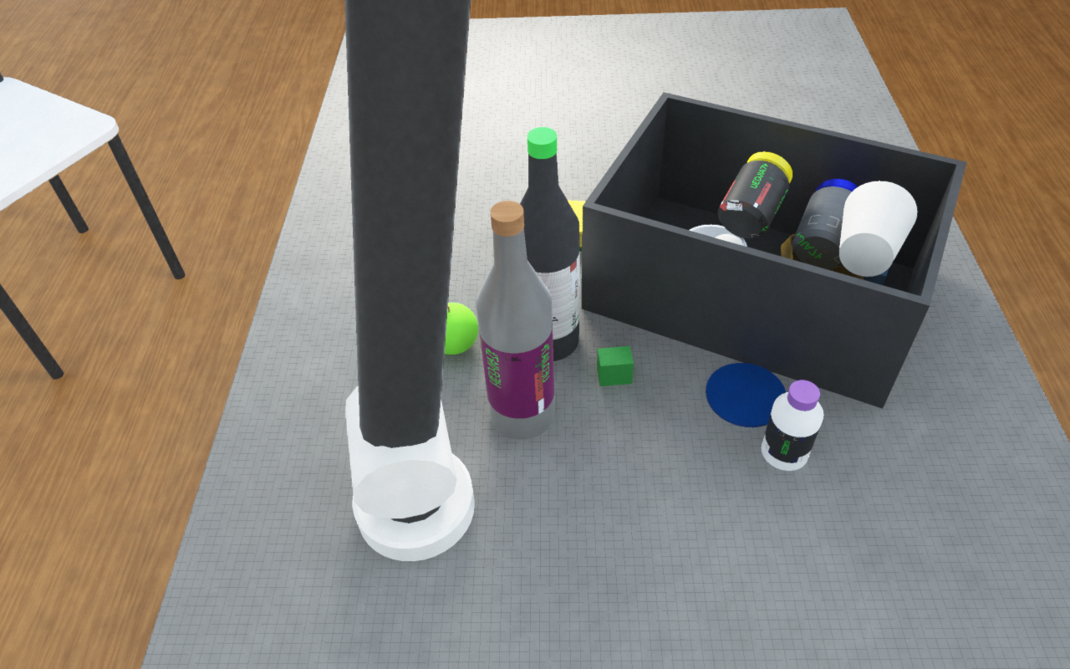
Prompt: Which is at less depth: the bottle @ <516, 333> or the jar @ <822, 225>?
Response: The bottle.

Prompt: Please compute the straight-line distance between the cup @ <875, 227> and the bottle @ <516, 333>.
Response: 40.2 centimeters.

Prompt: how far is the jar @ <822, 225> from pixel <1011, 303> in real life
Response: 129.3 centimeters.

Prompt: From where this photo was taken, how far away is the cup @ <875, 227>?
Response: 87.8 centimeters.

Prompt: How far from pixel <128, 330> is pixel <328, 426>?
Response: 131.0 centimeters.

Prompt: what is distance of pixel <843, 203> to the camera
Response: 99.1 centimeters.

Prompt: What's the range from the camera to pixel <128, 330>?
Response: 202.6 centimeters.

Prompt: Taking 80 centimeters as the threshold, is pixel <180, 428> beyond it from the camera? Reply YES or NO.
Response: YES.

